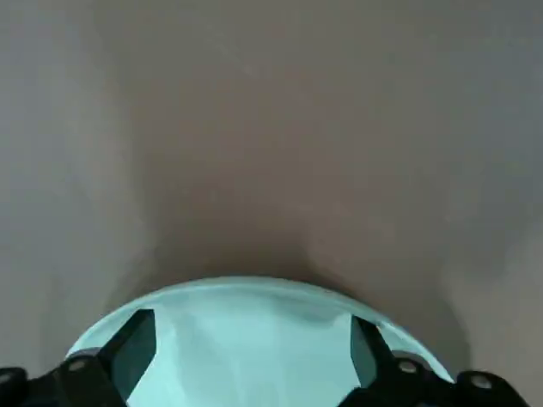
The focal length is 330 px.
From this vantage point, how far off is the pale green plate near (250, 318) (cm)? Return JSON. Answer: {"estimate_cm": 15}
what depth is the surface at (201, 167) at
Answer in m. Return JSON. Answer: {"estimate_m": 0.13}
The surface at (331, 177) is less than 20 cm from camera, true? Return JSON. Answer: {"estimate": true}
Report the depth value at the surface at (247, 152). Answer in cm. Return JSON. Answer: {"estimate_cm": 13}
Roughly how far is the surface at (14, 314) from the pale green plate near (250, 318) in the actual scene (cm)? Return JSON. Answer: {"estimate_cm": 13}
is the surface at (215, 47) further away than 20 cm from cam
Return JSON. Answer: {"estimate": false}
